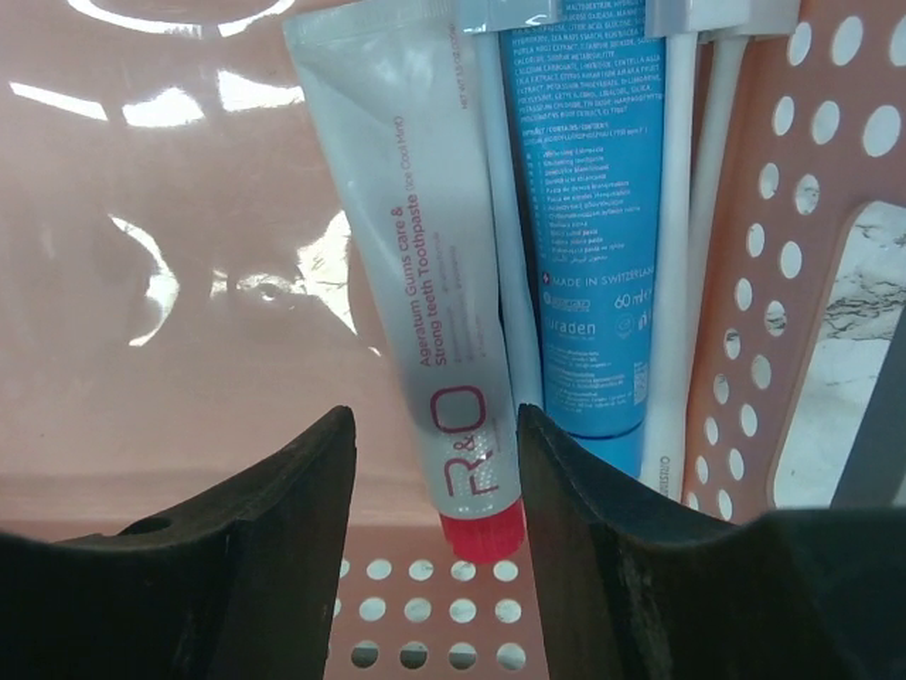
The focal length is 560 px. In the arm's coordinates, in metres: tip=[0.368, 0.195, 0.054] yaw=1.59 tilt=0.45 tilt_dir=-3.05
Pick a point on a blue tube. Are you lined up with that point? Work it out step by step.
Blue tube: pixel (583, 74)
Spot straight below the gripper: (437, 407)
Gap right in the image ≈ 0.037 m
Gap up in the image ≈ 0.083 m
Image right, in the arm's axes = (cos(yaw), sin(yaw)) = (cos(1.59), sin(1.59)) = (-0.019, 1.000)
Image up, in the arm's axes = (-sin(yaw), cos(yaw)) = (-1.000, -0.019)
Move = gap right * image right + gap up * image up = 0.037 * (-0.019, 1.000) + 0.083 * (-1.000, -0.019) = (-0.084, 0.035) m
New position = tip + move = (0.368, 0.195) + (-0.084, 0.035) = (0.284, 0.230) m
Distance to move = sqrt((-0.084)^2 + 0.035^2) = 0.091 m
Lined up (within 0.02 m)? 0.091 >= 0.02, so no
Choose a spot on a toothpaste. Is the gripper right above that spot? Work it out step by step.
Toothpaste: pixel (385, 67)
Spot straight below the gripper: (437, 407)
Gap right in the image ≈ -0.010 m
Gap up in the image ≈ 0.086 m
Image right, in the arm's axes = (cos(yaw), sin(yaw)) = (cos(1.59), sin(1.59)) = (-0.019, 1.000)
Image up, in the arm's axes = (-sin(yaw), cos(yaw)) = (-1.000, -0.019)
Move = gap right * image right + gap up * image up = -0.010 * (-0.019, 1.000) + 0.086 * (-1.000, -0.019) = (-0.086, -0.012) m
New position = tip + move = (0.368, 0.195) + (-0.086, -0.012) = (0.282, 0.183) m
Distance to move = sqrt((-0.086)^2 + (-0.012)^2) = 0.087 m
Lined up (within 0.02 m)? 0.087 >= 0.02, so no
